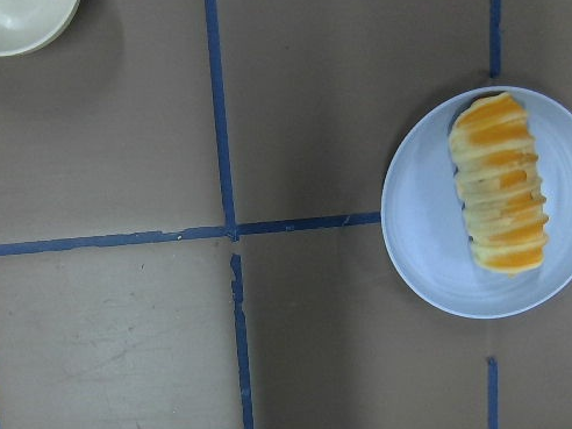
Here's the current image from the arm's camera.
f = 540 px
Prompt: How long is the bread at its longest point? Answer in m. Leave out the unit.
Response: 0.151

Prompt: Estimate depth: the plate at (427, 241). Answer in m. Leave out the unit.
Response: 0.495

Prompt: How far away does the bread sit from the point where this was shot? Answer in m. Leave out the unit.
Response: 0.441

